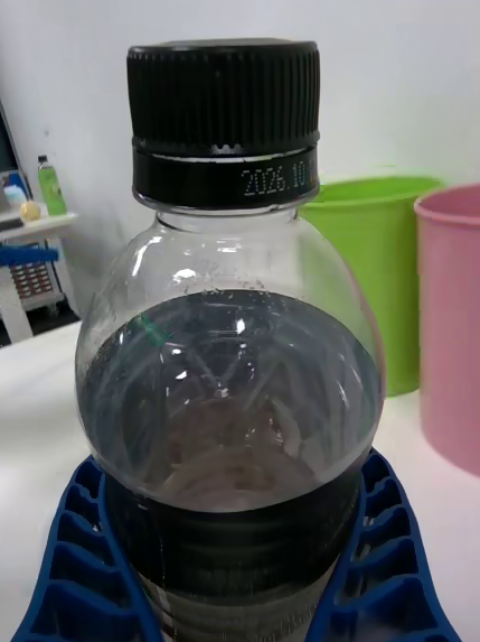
Is the distance from the camera to the spot at [129, 40] smaller than the distance from the camera to the spot at [111, 177]? Answer yes or no. -> yes
Is the distance from the camera to the spot at [398, 429] smaller than the distance from the camera to the spot at [60, 280]? Answer yes or no. -> yes
Is the distance from the camera to the spot at [71, 215] smaller than the distance from the camera to the spot at [356, 160]? Answer yes or no. -> no
depth of the spot at [457, 442] -> 384 mm
If you stretched a string from the spot at [457, 442] straight to the spot at [60, 280], how long would it be? -> 3216 mm
Determine the distance from the spot at [71, 215] to the spot at [398, 429]. -> 1376 mm
